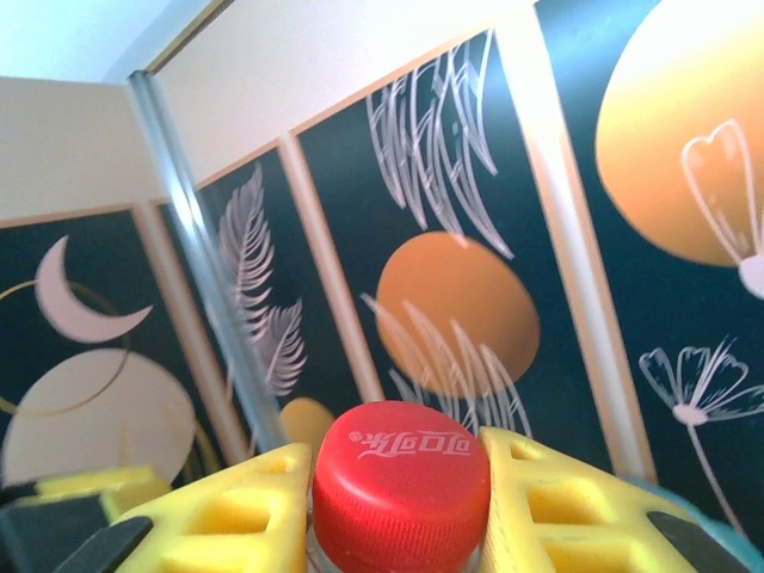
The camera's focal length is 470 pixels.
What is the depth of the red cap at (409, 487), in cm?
7.7
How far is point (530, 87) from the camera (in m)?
0.483
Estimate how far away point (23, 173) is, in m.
0.659
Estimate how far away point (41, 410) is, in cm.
62.8
